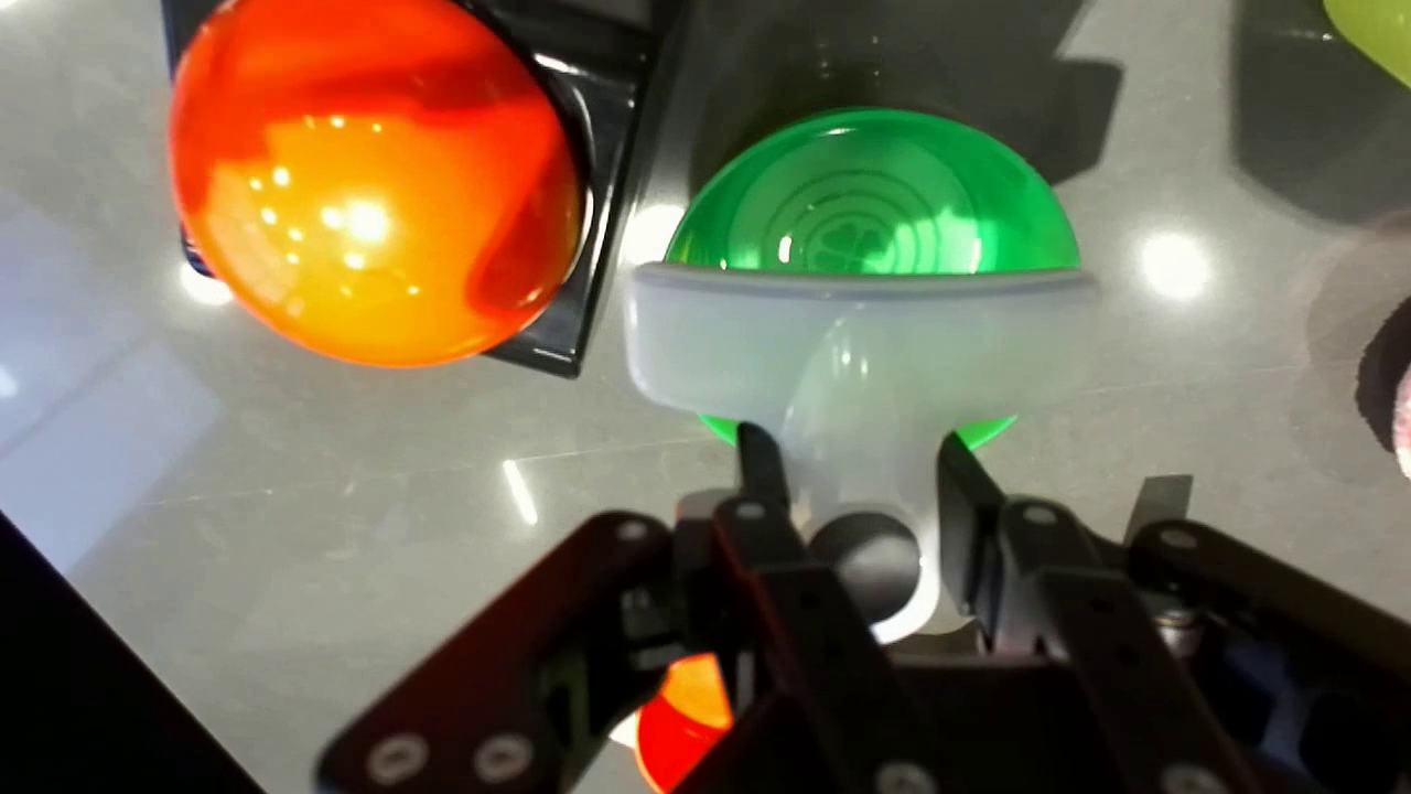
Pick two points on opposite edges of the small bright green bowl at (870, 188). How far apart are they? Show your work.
Real size: about 9.7 cm
Opposite edges: (700, 192), (1052, 192)
Size in pixels = 1052 - 700 = 352 px
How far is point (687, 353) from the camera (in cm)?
15.5
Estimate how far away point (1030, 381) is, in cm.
16.1
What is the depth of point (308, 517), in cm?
38.1
